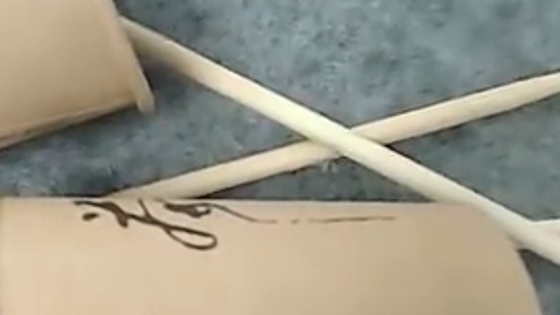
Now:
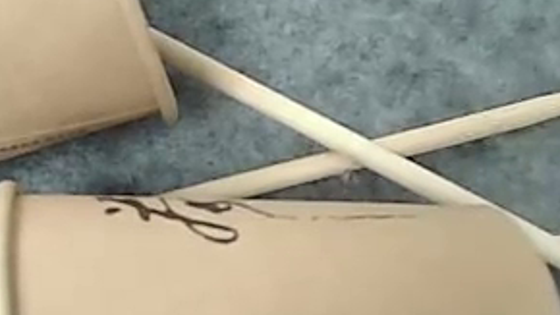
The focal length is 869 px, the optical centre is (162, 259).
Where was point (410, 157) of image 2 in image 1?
[388, 145]
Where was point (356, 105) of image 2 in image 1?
[334, 93]
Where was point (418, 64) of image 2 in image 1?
[396, 52]
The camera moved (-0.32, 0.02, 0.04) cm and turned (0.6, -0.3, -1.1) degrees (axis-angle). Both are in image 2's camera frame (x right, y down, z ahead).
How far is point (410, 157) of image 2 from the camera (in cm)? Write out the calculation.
Match in image 1: (388, 145)
Lens distortion: small
With the camera's turn undone = (388, 145) rotated by (-0.6, 0.3, 1.1) degrees = (395, 158)
Parallax in x = 395 − 410 = -15 px
Pixels from centre = 395 − 162 = 233 px
Depth = (focal length × move right − pixels from centre × move ahead) / parallax = (869 × (-0.32) − 233 × 0.04) / (-15) = (-278.08 − 9.32) / (-15) = -287.4 / (-15) = 19.2 cm
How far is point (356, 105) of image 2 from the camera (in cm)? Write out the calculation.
Match in image 1: (334, 93)
Lens distortion: small
With the camera's turn undone = (334, 93) rotated by (-0.6, 0.3, 1.1) degrees = (341, 106)
Parallax in x = 341 − 356 = -15 px
Pixels from centre = 341 − 162 = 179 px
Depth = (focal length × move right − pixels from centre × move ahead) / parallax = (869 × (-0.32) − 179 × 0.04) / (-15) = (-278.08 − 7.16) / (-15) = -285.24 / (-15) = 19.0 cm
